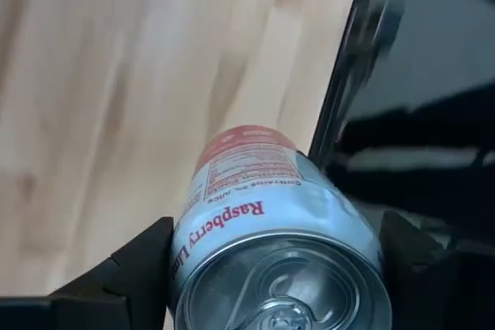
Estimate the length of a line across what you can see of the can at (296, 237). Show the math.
Actual span ≈ 5.2 cm
Opposite edges: (173, 237), (377, 237)
Apparent span = 377 − 173 = 204 px
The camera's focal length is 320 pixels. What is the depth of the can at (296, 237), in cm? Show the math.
Distance = focal length × actual span ÷ apparent span = 320 × 5.2 ÷ 204 = 8.2 cm
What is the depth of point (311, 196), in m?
0.081
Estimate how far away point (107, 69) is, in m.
0.298
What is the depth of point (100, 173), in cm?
30.8
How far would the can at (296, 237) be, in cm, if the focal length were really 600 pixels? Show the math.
Distance = focal length × actual span ÷ apparent span = 600 × 5.2 ÷ 204 = 15.3 cm
